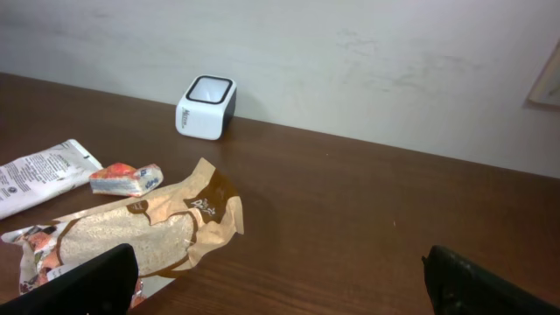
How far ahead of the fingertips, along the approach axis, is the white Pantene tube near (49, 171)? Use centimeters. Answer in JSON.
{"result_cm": 24}
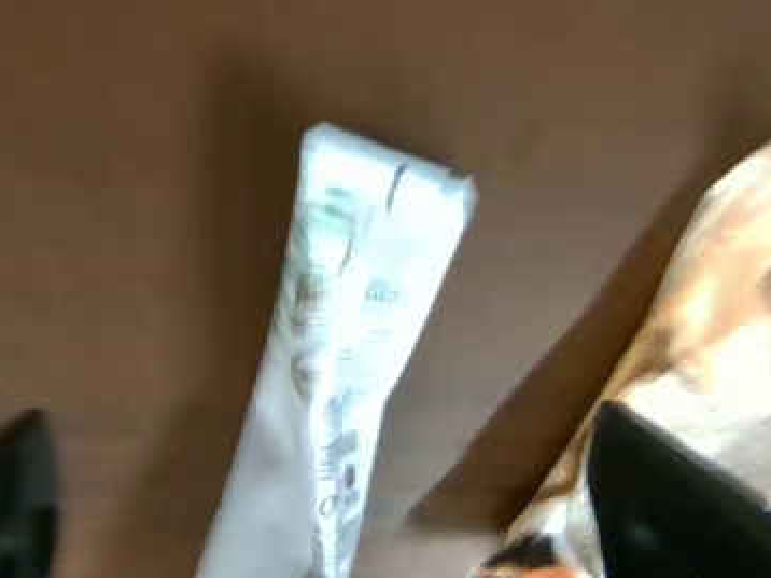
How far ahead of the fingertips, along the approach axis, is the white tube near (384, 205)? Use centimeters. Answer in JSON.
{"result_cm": 14}
